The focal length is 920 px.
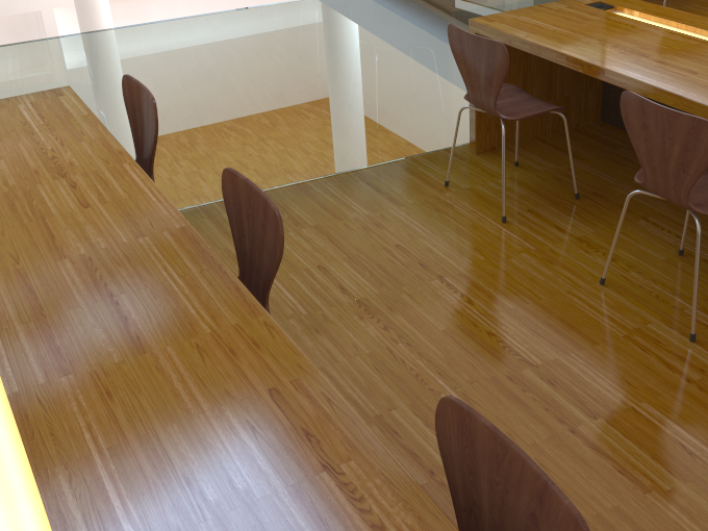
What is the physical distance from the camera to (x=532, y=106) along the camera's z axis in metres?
3.56

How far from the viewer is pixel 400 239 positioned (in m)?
3.46

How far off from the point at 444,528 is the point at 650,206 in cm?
250

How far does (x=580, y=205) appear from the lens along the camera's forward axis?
11.9 ft

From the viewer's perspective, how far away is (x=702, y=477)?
7.43 ft

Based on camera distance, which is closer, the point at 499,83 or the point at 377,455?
the point at 377,455

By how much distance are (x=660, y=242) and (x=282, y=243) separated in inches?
68.4

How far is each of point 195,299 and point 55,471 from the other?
54cm

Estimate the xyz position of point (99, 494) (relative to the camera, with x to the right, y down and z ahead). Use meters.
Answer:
(-0.40, 0.36, 1.50)

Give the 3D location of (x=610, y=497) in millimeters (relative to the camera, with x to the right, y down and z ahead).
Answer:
(625, 564, 2232)

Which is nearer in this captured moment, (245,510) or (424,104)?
(245,510)

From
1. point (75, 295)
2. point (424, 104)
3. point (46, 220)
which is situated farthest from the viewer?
point (424, 104)

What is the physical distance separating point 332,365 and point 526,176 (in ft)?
4.97

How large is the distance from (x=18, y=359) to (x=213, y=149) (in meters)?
2.01

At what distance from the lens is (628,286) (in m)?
3.06

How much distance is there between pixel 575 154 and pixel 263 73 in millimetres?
1416

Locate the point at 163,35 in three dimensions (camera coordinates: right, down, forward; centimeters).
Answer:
(-71, -86, 348)

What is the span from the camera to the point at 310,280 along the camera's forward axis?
3.24m

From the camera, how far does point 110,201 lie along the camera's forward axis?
8.12 ft

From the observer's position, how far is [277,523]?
55.5 inches

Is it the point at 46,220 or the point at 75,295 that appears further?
the point at 46,220

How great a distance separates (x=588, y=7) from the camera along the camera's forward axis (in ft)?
12.8

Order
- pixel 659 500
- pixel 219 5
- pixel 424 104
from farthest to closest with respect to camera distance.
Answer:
pixel 219 5 → pixel 424 104 → pixel 659 500
